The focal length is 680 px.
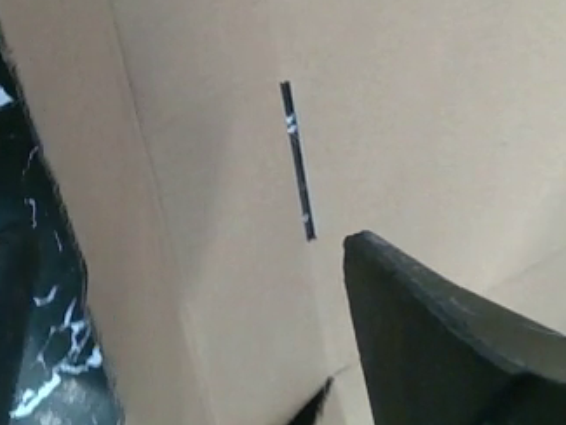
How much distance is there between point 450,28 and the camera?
0.828ft

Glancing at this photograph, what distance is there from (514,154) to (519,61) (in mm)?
38

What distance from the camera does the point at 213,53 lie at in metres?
0.201

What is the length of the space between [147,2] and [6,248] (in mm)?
90

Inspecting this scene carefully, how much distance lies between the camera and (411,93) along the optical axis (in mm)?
251

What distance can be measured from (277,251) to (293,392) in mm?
59

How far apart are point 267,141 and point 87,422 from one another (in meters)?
0.109

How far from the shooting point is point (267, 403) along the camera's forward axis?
25.7 centimetres

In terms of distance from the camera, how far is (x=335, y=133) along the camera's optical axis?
0.780 ft

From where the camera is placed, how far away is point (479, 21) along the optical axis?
26.0 centimetres

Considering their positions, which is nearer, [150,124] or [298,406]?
[150,124]

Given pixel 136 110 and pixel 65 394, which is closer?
pixel 136 110

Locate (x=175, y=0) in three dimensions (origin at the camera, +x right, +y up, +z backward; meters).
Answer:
(-0.031, 0.061, -0.189)

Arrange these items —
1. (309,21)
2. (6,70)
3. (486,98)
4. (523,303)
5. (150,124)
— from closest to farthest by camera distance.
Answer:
(6,70) → (150,124) → (309,21) → (486,98) → (523,303)

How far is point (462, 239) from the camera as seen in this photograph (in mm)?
289

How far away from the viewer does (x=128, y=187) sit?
0.584ft

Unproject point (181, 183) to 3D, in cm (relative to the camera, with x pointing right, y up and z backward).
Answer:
(-3.1, 0.9, -20.8)

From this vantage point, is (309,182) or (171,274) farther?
(309,182)

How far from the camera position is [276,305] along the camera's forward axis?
246 mm

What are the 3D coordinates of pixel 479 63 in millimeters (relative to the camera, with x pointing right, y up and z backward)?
(74, 57, -266)

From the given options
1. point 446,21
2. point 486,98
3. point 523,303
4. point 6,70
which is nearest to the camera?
point 6,70

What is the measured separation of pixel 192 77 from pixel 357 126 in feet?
0.226

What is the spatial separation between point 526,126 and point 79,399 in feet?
0.672
